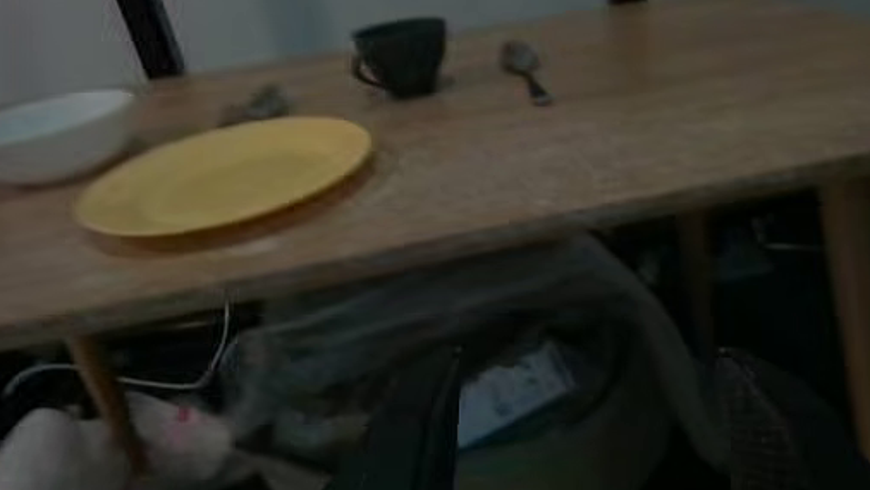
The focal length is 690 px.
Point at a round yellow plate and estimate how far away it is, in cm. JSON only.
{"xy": [241, 172], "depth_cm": 53.6}
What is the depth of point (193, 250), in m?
0.449
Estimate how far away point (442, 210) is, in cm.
45.6
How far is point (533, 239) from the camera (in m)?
0.436
